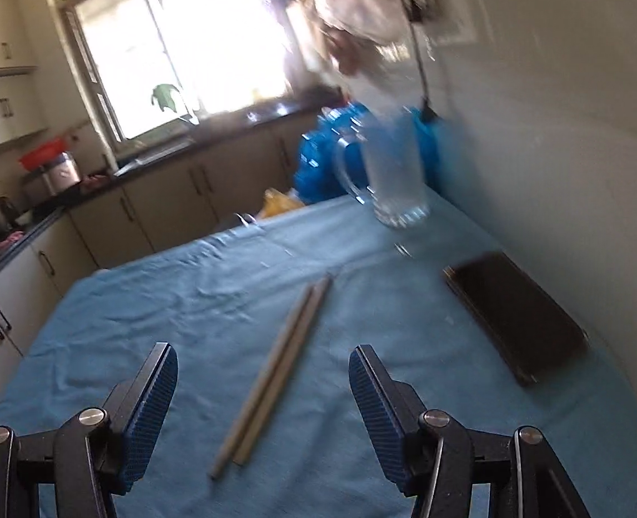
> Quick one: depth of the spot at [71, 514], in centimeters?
3.5 cm
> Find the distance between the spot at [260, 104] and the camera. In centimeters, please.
179.8 cm
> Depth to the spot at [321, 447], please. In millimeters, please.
222 mm
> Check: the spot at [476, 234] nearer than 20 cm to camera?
no
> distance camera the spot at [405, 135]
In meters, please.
0.424 m
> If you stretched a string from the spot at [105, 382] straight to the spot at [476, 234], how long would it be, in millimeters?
484 mm
